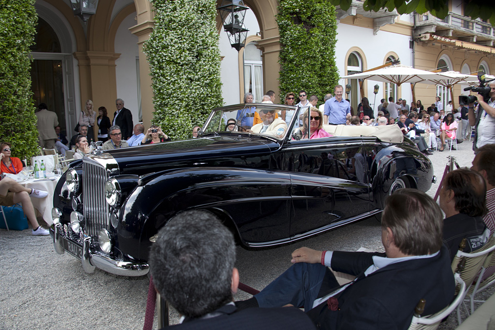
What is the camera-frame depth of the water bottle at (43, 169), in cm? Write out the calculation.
Edges: (43, 159), (42, 177)
True size parallel to the image plane: about 27.2 cm
Size in pixels = sqrt((43 - 42)^2 + (177 - 159)^2) = 18 px
Focal length: about 380 px
Depth = focal length * true size / size in pixels = 380 * 27.2 / 18 = 574.2 cm
